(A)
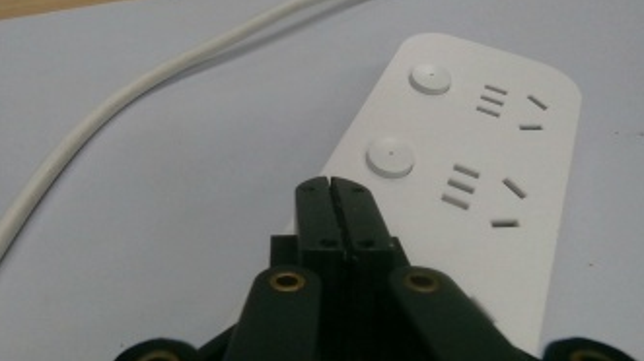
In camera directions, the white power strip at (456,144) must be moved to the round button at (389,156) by 2.2cm left, 0.4cm down and 0.6cm back.
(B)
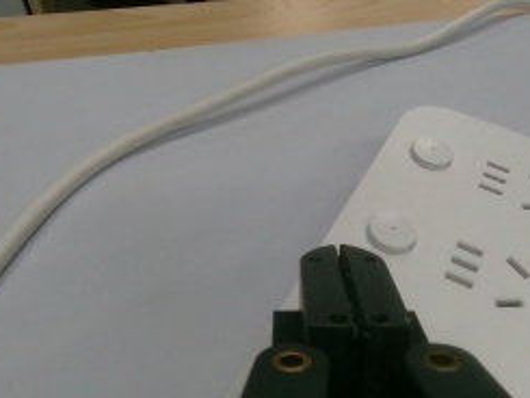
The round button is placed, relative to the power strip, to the left in this shot.
